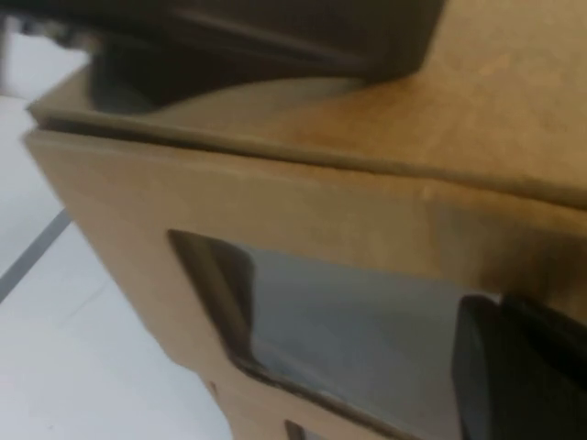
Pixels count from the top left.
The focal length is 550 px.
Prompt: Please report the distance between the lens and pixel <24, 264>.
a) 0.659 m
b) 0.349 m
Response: a) 0.659 m

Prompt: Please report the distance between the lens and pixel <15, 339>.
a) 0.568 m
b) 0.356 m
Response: a) 0.568 m

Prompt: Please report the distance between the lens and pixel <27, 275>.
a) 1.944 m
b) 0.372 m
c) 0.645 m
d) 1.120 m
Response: c) 0.645 m

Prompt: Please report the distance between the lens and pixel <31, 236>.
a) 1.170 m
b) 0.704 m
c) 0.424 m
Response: b) 0.704 m

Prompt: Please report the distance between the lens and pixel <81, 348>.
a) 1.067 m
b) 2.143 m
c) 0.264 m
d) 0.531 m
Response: d) 0.531 m

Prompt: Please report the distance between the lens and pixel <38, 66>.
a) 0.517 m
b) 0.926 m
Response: b) 0.926 m

